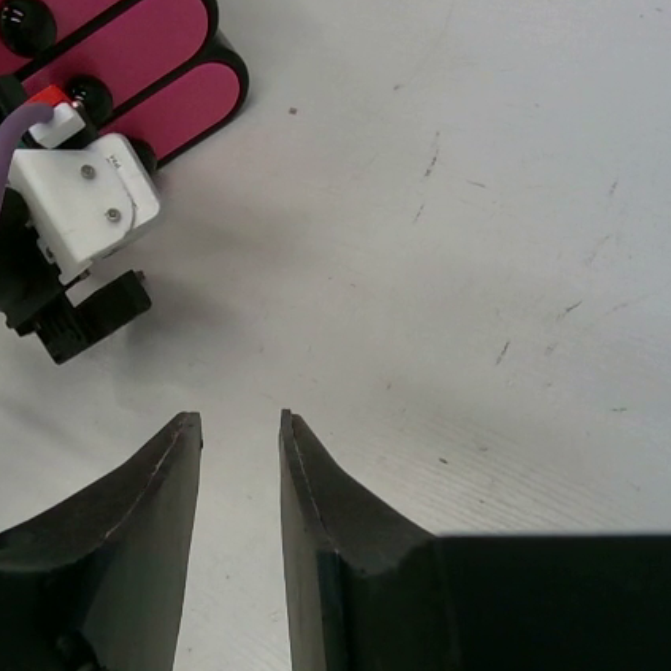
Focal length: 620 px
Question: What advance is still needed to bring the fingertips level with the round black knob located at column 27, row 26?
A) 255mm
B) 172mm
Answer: A)

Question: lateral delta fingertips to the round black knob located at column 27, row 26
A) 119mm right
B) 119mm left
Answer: B)

